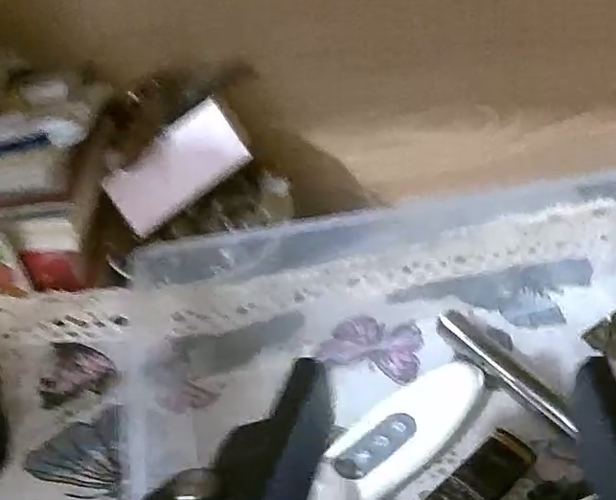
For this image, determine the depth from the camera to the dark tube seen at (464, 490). Approx. 21.6 centimeters.
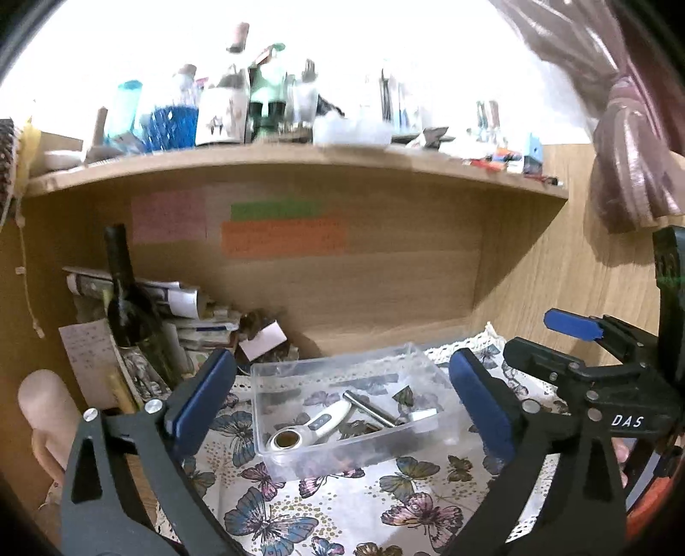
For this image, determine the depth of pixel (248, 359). Approx. 38.3 centimeters.
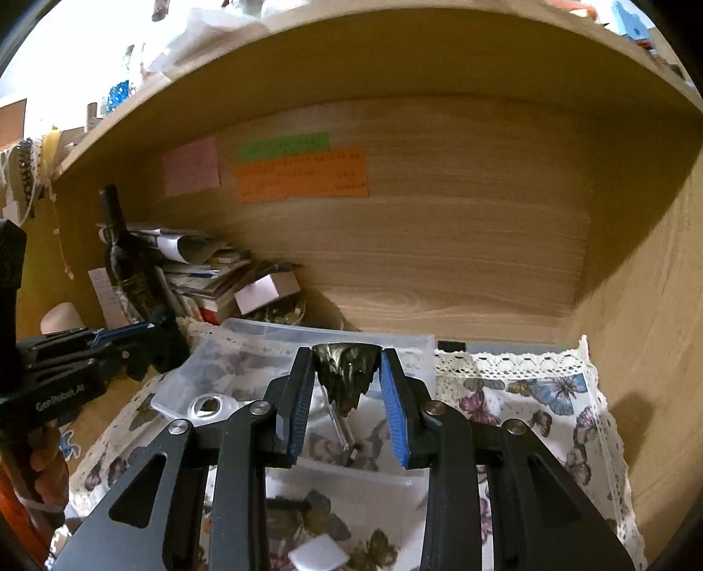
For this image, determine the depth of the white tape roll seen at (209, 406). Approx. 24.8 centimeters.
